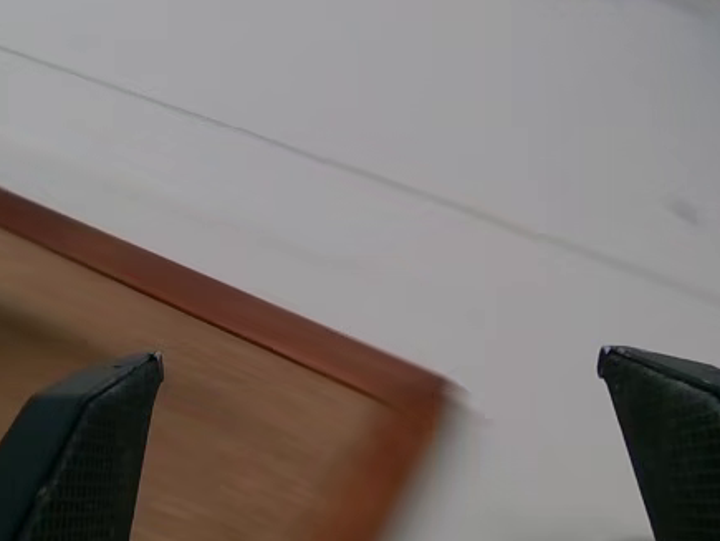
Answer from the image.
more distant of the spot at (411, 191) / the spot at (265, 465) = spot at (411, 191)
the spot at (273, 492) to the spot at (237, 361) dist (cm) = 5.0
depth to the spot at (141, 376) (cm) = 9.1
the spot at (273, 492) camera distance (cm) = 18.2
